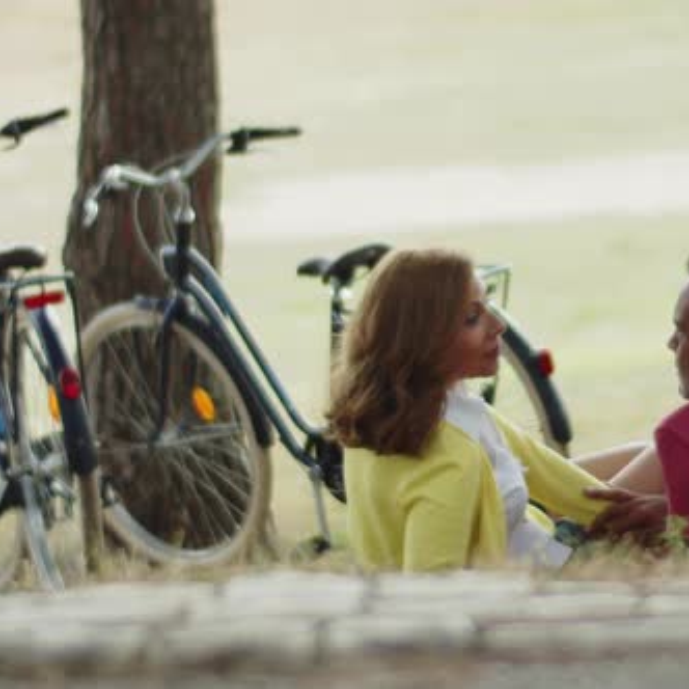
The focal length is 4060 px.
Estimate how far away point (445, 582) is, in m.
6.80
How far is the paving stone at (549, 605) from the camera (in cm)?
632.4
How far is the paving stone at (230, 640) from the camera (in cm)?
590.6
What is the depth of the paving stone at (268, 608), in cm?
638.3
